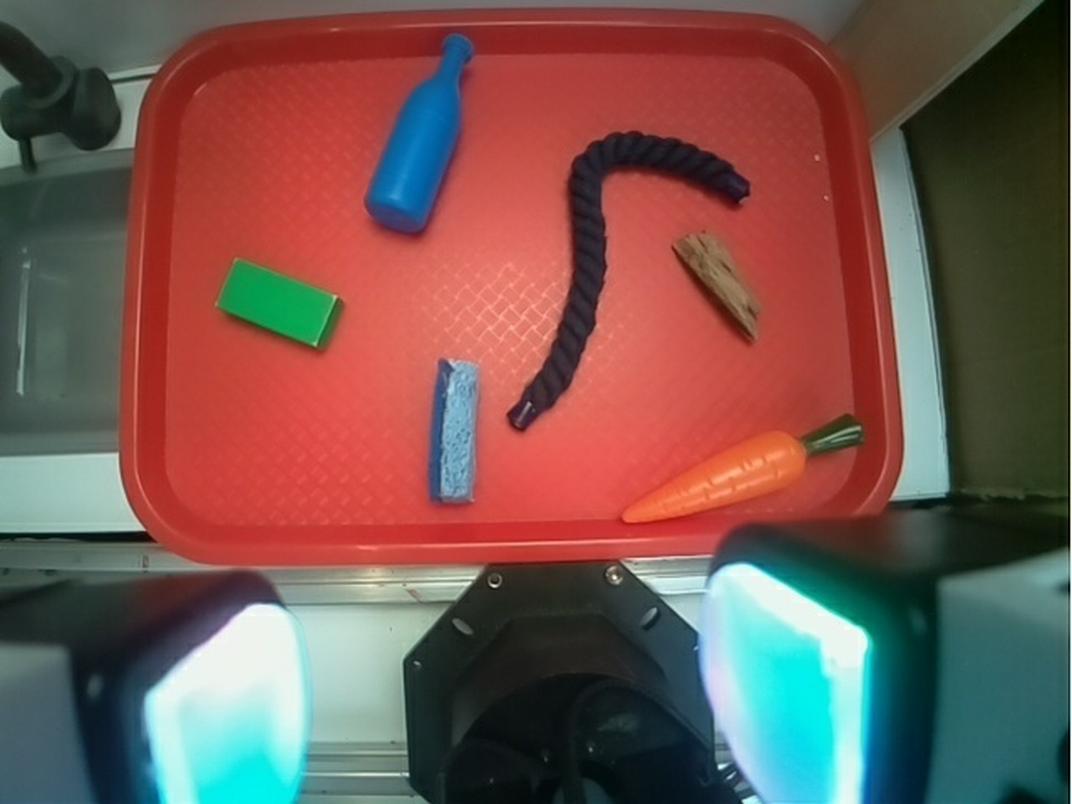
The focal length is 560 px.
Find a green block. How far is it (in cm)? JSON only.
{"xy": [280, 304], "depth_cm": 28.9}
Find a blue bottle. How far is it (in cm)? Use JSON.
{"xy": [416, 141], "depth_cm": 27.7}
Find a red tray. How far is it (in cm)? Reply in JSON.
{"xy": [503, 520], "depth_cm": 29.2}
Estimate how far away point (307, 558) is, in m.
0.28
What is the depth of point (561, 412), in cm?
29.7
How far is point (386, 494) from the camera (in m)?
0.29
